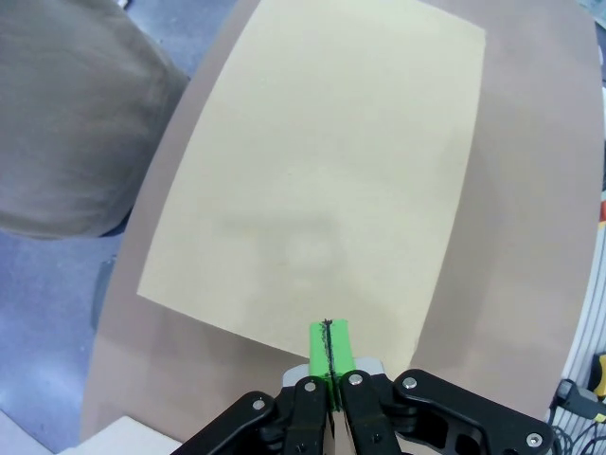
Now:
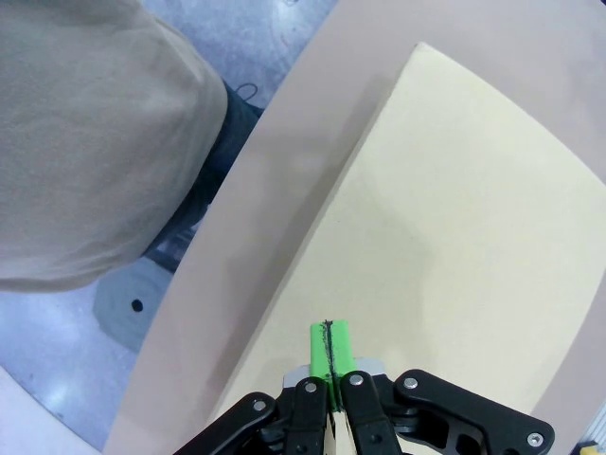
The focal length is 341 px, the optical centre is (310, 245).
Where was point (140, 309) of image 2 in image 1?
hidden
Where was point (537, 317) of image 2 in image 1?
[422, 95]
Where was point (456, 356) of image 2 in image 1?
[357, 127]
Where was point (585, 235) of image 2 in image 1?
[446, 41]
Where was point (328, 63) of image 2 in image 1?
[246, 16]
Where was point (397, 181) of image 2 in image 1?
[279, 27]
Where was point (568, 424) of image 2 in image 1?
[560, 287]
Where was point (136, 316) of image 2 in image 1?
hidden
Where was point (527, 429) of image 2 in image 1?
on the gripper
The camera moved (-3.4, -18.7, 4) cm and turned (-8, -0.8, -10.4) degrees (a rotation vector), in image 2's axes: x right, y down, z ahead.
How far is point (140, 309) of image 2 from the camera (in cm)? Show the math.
In image 1: hidden, so can't triangulate
Depth by eye ≈ 79.8 cm
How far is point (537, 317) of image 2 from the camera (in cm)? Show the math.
In image 1: (422, 95)
Lens distortion: too large to triangulate
Depth by eye ≈ 19.4 cm
